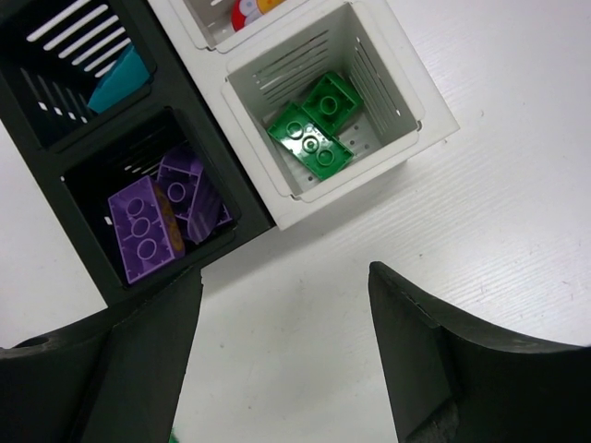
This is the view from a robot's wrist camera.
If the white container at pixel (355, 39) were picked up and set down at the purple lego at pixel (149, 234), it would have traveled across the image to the left.
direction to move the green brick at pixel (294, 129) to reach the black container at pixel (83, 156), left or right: left
